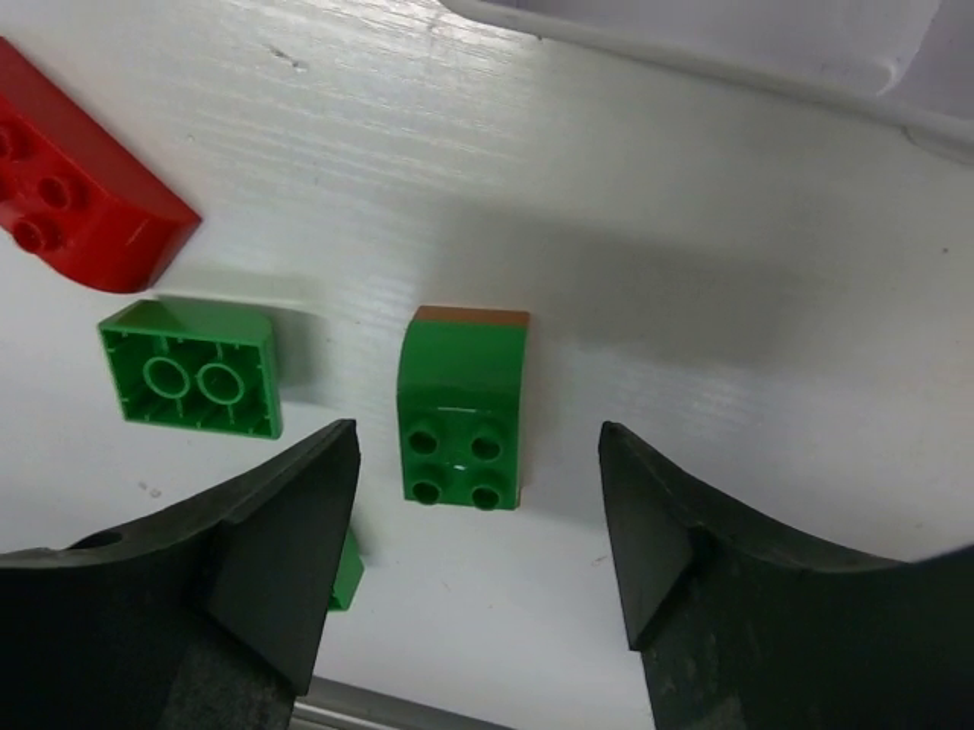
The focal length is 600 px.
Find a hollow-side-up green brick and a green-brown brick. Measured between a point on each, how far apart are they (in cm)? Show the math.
Hollow-side-up green brick: at (192, 370), depth ≈ 16.4 cm
Green-brown brick: at (464, 402), depth ≈ 14.9 cm
Offset across the image ≈ 7.7 cm
Depth offset = 16.4 - 14.9 = 1.5 cm
Total distance = sqrt(offset across the image^2 + depth offset^2) = sqrt(7.7^2 + 1.5^2) = 7.8 cm
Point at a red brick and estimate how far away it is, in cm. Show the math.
Pixel: (76, 213)
Edges: (11, 234), (105, 130)
Size in the image = sqrt((105 - 11)^2 + (234 - 130)^2) = 140 px
Physical size ≈ 3.5 cm
Distance = focal length * physical size / size in the image = 600 * 3.5 / 140 = 15.0 cm
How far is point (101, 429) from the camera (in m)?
0.20
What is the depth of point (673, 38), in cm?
13.0
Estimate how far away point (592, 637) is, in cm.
22.4
